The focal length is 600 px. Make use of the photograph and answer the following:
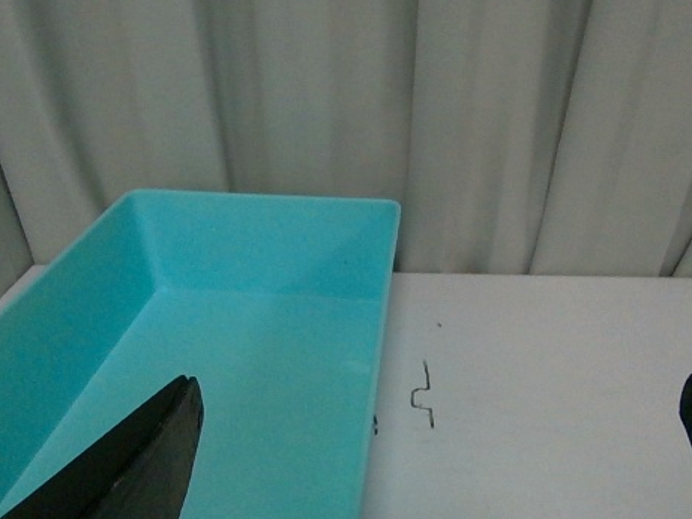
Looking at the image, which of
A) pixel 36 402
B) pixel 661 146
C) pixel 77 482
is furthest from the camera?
pixel 661 146

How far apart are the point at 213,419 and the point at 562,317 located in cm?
30.9

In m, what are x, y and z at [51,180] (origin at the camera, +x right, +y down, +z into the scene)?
(-0.269, -0.072, 0.561)

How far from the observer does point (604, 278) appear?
1.905 feet

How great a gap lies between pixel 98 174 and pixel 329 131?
0.726 feet

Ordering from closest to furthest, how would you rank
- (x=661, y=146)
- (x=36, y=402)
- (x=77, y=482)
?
(x=77, y=482) → (x=36, y=402) → (x=661, y=146)

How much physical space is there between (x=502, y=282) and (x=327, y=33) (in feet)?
0.92

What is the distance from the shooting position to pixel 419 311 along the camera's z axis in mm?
538

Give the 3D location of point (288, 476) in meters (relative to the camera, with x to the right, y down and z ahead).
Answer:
(-0.036, 0.139, 0.388)

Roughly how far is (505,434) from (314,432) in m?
0.13

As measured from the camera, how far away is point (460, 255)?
57.5 cm

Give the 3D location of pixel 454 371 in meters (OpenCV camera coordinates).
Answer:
(0.086, 0.088, 0.471)

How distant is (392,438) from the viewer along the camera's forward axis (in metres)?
0.41

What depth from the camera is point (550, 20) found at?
0.45 m

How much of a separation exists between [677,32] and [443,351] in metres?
0.30

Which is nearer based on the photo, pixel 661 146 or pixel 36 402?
pixel 36 402

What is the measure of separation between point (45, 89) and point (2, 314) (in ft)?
0.71

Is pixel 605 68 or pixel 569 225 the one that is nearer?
pixel 605 68

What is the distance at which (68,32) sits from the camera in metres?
0.49

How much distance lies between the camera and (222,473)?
1.284ft

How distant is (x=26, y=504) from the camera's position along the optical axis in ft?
0.24

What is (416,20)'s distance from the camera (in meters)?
0.46

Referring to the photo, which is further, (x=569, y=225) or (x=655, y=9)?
(x=569, y=225)
